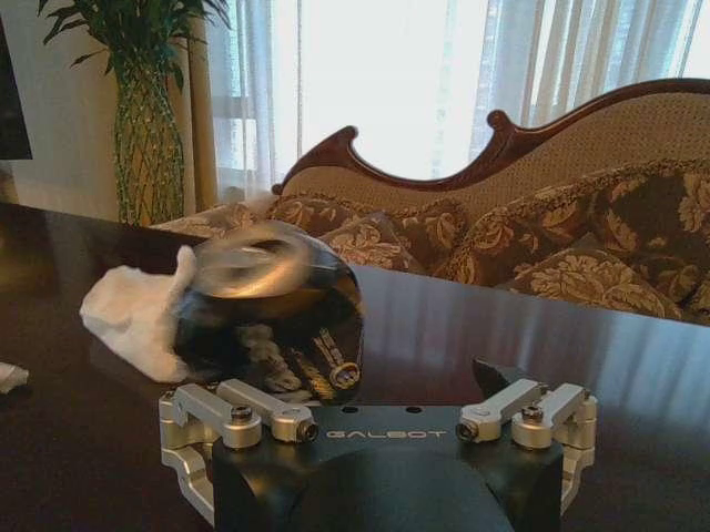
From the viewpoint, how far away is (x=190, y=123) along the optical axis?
2463mm

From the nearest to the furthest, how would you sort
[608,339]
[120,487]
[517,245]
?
1. [120,487]
2. [608,339]
3. [517,245]

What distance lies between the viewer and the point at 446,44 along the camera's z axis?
1961mm

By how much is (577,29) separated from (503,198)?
0.91 metres

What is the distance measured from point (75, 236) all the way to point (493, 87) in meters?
1.90

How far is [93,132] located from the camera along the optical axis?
245.7 centimetres

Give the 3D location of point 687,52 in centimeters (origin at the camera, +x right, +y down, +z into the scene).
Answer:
(129.3, -83.8, 166.0)

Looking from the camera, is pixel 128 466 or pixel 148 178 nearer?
pixel 128 466

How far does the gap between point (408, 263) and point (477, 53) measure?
121.0 centimetres

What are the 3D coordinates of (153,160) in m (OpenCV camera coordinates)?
(-0.866, -0.481, 1.888)

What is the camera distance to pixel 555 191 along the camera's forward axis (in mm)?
1248

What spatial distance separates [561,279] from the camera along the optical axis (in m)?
1.10

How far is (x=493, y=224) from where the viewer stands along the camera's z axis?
1.29m

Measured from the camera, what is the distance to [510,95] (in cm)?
192.5

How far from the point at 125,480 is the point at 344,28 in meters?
2.31

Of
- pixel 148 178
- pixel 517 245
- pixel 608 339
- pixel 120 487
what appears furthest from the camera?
pixel 148 178

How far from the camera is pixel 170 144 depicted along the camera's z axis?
1928 millimetres

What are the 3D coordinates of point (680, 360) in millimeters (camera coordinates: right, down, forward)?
(230, 64, 301)

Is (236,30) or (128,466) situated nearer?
(128,466)

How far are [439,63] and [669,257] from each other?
4.423 ft

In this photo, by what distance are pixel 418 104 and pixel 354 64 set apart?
38.5cm

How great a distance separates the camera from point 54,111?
224.5 cm
